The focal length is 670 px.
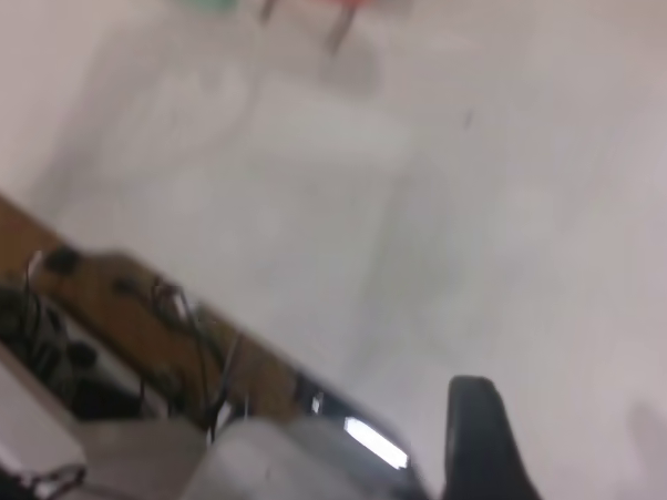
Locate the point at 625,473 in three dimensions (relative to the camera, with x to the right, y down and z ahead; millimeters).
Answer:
(183, 140, 425)

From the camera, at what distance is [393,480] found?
48.9cm

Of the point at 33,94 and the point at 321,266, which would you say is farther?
the point at 33,94

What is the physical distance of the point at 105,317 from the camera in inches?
59.89

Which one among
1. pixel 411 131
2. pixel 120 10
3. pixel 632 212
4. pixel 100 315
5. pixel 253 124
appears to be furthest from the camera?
pixel 100 315

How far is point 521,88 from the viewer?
0.508 metres

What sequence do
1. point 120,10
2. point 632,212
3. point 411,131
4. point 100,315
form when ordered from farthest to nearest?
point 100,315 → point 120,10 → point 411,131 → point 632,212

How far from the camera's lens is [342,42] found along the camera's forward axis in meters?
0.588

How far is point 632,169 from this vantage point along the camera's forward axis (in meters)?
0.461

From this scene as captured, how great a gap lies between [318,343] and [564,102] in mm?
259

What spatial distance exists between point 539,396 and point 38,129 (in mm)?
589

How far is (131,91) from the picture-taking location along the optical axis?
691 millimetres

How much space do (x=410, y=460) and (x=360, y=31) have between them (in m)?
0.354

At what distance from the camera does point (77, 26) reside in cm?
74.9

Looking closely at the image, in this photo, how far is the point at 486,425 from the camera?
10.3cm

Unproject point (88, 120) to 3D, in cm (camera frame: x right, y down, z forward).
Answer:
(-25.6, -13.5, 71.0)

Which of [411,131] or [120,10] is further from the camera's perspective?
[120,10]

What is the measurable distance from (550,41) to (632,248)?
0.168m

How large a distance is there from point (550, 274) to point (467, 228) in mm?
69

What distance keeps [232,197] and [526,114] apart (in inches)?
10.32

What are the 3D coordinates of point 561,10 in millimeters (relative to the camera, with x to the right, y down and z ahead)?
(169, -178, 508)

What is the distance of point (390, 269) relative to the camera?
52.5 centimetres

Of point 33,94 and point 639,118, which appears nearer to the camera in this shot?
point 639,118
